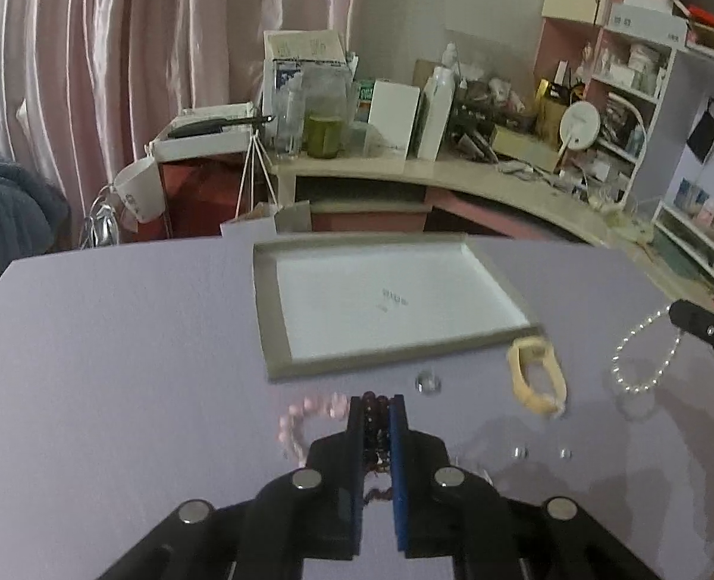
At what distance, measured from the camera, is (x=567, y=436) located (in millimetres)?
290

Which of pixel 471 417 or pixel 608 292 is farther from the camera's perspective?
pixel 608 292

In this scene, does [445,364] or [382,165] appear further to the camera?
[382,165]

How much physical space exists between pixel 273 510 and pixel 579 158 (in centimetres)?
126.2

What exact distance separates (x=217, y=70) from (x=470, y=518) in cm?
109.6

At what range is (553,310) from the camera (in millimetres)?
446

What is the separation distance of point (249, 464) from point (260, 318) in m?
0.15

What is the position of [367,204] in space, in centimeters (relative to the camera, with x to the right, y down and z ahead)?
(2.4, -20.5, 86.3)

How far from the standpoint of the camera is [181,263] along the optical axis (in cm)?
43.6

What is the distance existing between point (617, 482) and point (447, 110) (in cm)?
85.4

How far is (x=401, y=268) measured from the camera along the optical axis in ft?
1.54

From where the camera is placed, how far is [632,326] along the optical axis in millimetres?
441

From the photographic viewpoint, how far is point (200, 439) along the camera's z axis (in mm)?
259

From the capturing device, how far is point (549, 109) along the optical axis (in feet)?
3.31

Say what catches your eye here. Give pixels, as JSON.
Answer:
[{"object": "dark red bead bracelet", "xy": [376, 436]}, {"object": "cream flat-linked bracelet", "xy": [536, 376]}]

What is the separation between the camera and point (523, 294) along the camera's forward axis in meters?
0.46

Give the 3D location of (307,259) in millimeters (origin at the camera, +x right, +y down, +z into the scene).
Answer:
(-63, -40, 461)

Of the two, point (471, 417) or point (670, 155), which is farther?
point (670, 155)
